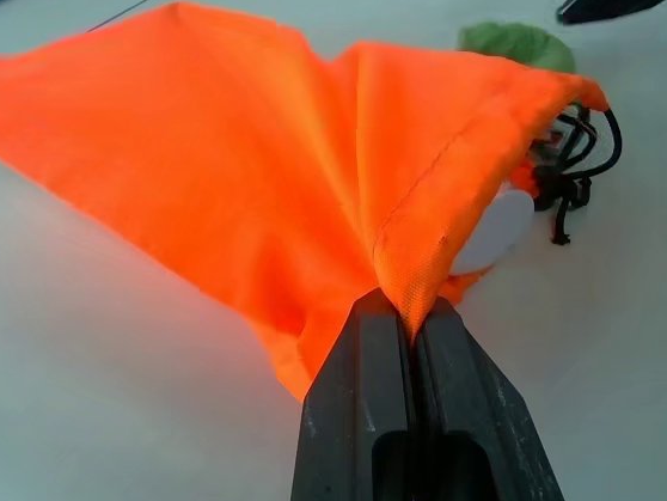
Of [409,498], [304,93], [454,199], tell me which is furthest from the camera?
[304,93]

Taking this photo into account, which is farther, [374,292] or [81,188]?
[81,188]

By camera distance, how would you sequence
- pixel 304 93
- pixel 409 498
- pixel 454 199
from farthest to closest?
pixel 304 93 > pixel 454 199 > pixel 409 498

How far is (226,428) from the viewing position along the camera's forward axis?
5.31 inches

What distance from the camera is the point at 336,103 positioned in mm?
142

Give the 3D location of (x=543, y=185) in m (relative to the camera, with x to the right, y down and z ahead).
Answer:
(0.075, -0.023, 0.165)

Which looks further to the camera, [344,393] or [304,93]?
[304,93]

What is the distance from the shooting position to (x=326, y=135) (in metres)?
0.132

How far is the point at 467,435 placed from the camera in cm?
5.9

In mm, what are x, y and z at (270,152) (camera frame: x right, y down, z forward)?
(-20, -31, 150)

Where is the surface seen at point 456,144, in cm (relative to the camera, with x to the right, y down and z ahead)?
(2.7, -2.4, 10.4)

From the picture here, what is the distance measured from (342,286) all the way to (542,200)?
0.303 feet

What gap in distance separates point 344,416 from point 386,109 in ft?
0.290

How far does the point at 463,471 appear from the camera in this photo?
2.37 inches

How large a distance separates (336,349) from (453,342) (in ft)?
0.060

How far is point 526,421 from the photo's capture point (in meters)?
0.063

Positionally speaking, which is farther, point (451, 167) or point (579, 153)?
point (579, 153)

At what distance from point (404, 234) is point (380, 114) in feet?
0.161

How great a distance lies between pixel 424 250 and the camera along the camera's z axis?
0.279 feet

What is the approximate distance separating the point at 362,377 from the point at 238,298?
0.228ft

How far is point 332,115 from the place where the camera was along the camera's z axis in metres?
0.138

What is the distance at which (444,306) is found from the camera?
0.081m

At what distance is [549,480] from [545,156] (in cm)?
13.9
